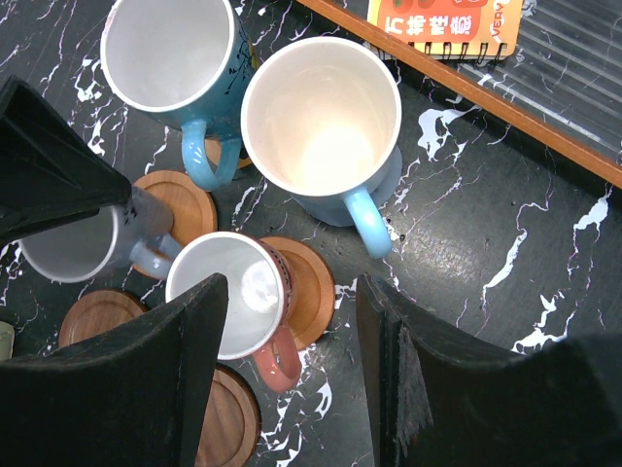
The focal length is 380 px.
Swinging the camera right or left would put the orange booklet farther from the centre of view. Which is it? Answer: left
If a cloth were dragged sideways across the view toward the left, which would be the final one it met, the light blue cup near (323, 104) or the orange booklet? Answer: the light blue cup
